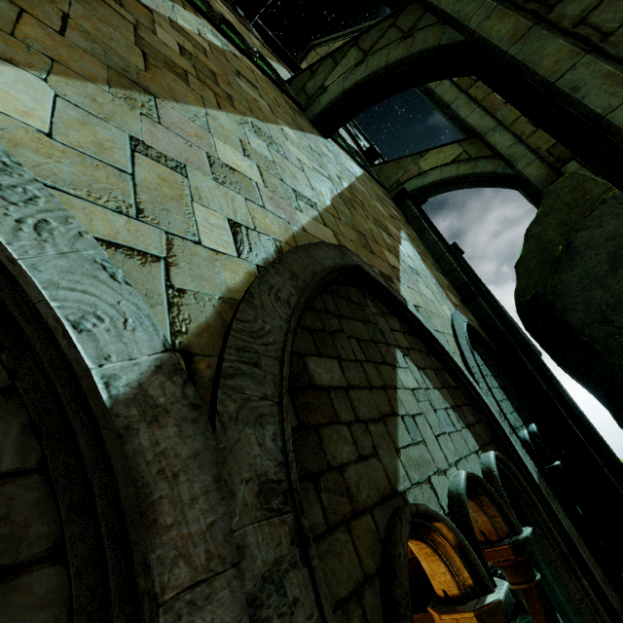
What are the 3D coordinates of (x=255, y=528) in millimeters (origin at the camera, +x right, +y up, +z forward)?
(-189, -731, 1052)

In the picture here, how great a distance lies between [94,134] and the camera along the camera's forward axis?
1.72 meters

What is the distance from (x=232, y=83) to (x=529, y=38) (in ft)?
13.8

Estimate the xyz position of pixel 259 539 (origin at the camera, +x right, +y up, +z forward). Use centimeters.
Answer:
(-17, -76, 104)

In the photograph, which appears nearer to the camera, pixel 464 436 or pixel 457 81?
pixel 464 436

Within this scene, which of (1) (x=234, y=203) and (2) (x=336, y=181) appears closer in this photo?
(1) (x=234, y=203)

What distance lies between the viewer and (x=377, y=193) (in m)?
8.69

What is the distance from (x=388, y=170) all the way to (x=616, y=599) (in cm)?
1112

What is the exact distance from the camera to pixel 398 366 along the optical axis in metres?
2.99

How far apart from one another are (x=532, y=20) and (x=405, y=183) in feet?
19.9

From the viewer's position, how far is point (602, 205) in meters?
5.77

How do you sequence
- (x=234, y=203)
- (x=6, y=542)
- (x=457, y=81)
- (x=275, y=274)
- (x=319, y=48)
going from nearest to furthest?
(x=6, y=542) < (x=275, y=274) < (x=234, y=203) < (x=457, y=81) < (x=319, y=48)

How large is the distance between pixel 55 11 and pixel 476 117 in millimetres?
10248

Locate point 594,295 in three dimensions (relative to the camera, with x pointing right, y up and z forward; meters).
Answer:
(4.89, 0.28, 5.39)

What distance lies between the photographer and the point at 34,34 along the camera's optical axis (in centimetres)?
185

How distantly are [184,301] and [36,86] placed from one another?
139cm

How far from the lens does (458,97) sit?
31.5 feet

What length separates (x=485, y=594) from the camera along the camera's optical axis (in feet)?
5.89

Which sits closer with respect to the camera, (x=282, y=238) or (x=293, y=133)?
(x=282, y=238)

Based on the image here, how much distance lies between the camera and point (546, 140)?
7898mm

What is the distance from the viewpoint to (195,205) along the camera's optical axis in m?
2.02

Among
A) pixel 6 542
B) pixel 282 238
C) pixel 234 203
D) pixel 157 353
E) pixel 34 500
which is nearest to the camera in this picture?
pixel 6 542

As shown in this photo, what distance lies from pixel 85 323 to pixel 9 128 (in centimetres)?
106
